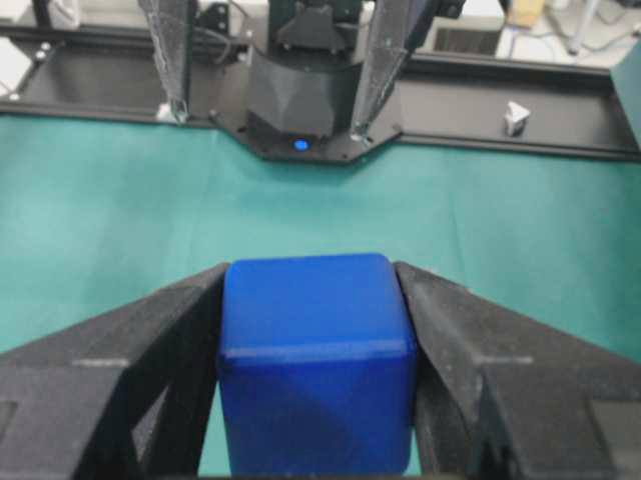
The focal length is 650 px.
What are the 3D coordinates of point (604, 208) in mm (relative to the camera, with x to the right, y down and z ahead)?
(269, -38, 606)

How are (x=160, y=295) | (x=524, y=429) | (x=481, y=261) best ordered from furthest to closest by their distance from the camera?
(x=481, y=261), (x=160, y=295), (x=524, y=429)

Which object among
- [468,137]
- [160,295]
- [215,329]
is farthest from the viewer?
[468,137]

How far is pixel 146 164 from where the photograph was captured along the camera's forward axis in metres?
0.601

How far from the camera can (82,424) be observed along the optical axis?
0.257 feet

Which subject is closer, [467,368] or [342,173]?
[467,368]

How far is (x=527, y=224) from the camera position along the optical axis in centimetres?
58.7

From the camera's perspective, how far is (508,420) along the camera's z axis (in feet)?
0.263

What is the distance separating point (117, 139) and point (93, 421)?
0.575 m

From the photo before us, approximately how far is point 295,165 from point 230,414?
0.499 metres

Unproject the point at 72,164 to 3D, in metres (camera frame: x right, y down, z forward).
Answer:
(-0.220, -0.077, 0.593)

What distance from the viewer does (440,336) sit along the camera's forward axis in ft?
0.356

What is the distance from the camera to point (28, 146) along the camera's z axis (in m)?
0.600

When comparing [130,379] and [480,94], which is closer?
[130,379]

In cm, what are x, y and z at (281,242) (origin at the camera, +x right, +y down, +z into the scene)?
(-2.8, -0.6, 55.8)

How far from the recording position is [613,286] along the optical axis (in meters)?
0.553

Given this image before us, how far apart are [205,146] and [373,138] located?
6.24 inches

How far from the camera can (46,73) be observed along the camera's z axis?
666 millimetres

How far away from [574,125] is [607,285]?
0.195 metres

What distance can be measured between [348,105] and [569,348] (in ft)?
1.741

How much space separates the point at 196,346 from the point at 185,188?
0.473 meters

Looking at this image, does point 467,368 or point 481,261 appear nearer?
point 467,368

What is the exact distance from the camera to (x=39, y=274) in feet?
1.683
